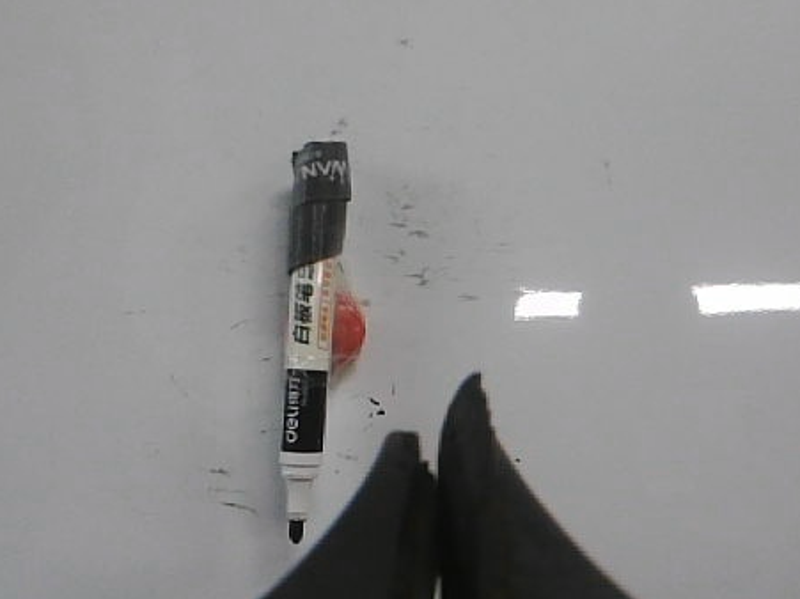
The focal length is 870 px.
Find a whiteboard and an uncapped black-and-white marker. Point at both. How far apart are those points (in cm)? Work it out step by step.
Whiteboard: at (763, 84), depth ≈ 32.6 cm
Uncapped black-and-white marker: at (309, 369), depth ≈ 29.8 cm
Offset in the image plane ≈ 19.5 cm
Depth offset = 32.6 - 29.8 = 2.8 cm
Total distance = √(offset in the image plane² + depth offset²) = √(19.5² + 2.8²) = 19.7 cm
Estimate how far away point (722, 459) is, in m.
0.311
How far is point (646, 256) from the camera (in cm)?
32.3
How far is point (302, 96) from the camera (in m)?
0.331
